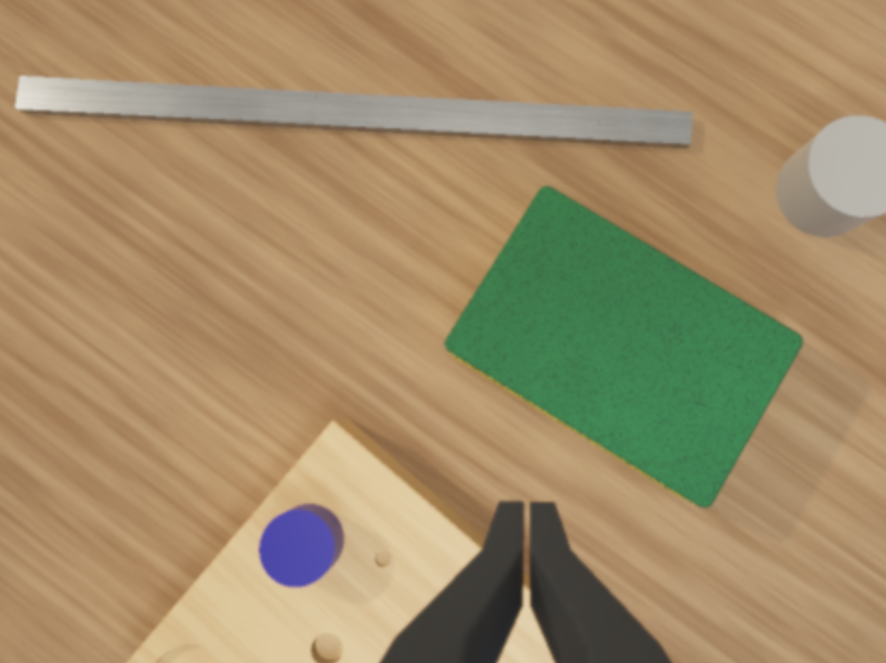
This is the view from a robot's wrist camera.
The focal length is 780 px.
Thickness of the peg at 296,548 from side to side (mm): 22
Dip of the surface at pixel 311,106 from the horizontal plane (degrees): 0
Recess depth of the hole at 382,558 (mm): 3
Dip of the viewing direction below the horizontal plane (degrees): 83
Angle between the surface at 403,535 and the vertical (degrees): 90
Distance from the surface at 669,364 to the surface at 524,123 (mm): 100
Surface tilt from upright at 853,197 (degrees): 90
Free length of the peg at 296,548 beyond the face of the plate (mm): 15
